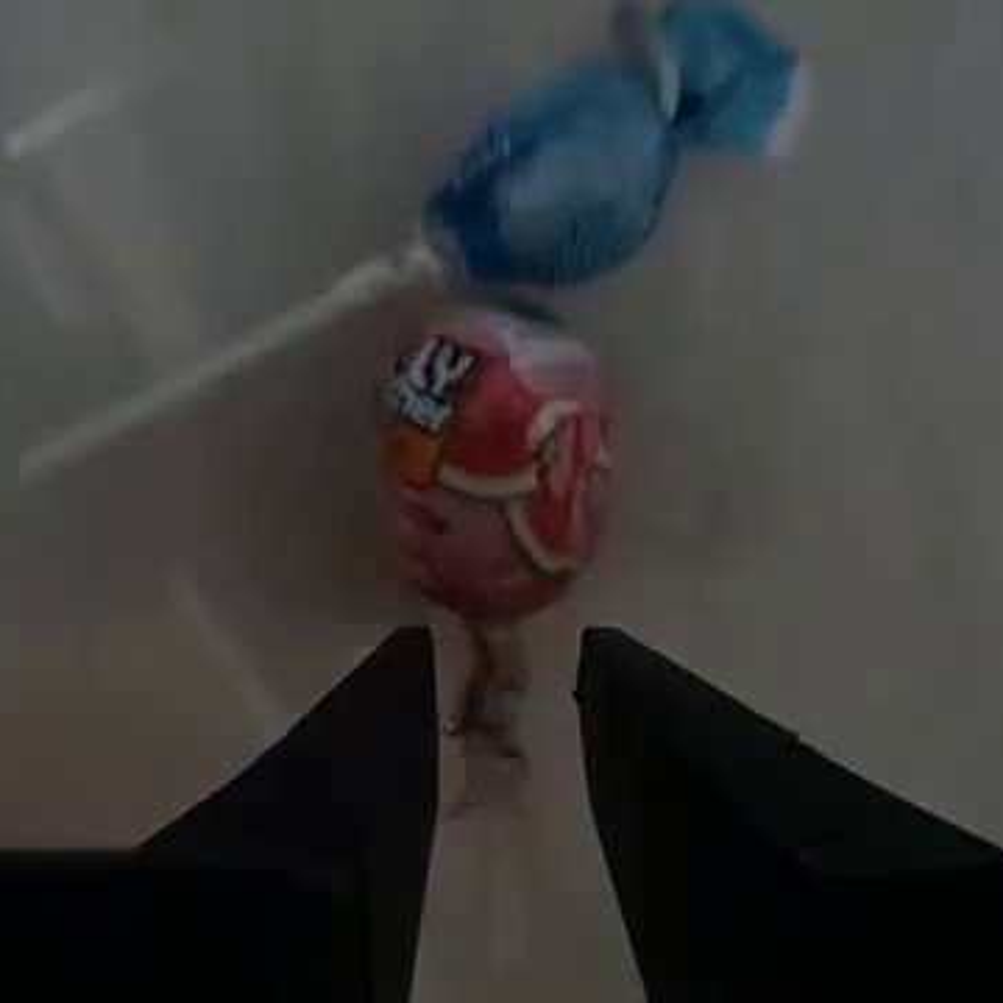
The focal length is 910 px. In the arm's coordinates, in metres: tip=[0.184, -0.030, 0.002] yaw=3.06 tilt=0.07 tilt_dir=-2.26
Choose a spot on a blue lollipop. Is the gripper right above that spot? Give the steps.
Blue lollipop: at (561, 171)
Spot straight below the gripper: (506, 631)
Offset right in the picture ~ 0.002 m
Offset up in the picture ~ 0.055 m
Picture right, in the arm's axes = (cos(yaw), sin(yaw)) = (cos(3.06), sin(3.06)) = (-0.997, 0.082)
Picture up, in the arm's axes = (-sin(yaw), cos(yaw)) = (-0.082, -0.997)
Move = offset right * picture right + offset up * picture up = 0.002 * (-0.997, 0.082) + 0.055 * (-0.082, -0.997) = (-0.007, -0.055) m
Target = tip + move = (0.184, -0.030) + (-0.007, -0.055) = (0.177, -0.085) m
Distance to move = sqrt((-0.007)**2 + (-0.055)**2) = 0.055 m
Lined up (within 0.02 m)? 0.055 >= 0.02, so no
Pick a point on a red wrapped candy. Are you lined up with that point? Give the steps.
Red wrapped candy: at (488, 466)
Spot straight below the gripper: (506, 631)
Offset right in the picture ~ -0.005 m
Offset up in the picture ~ 0.027 m
Picture right, in the arm's axes = (cos(yaw), sin(yaw)) = (cos(3.06), sin(3.06)) = (-0.997, 0.082)
Picture up, in the arm's axes = (-sin(yaw), cos(yaw)) = (-0.082, -0.997)
Move = offset right * picture right + offset up * picture up = -0.005 * (-0.997, 0.082) + 0.027 * (-0.082, -0.997) = (0.003, -0.027) m
Target = tip + move = (0.184, -0.030) + (0.003, -0.027) = (0.187, -0.057) m
Distance to move = sqrt(0.003**2 + (-0.027)**2) = 0.027 m
Lined up (within 0.02 m)? 0.027 >= 0.02, so no
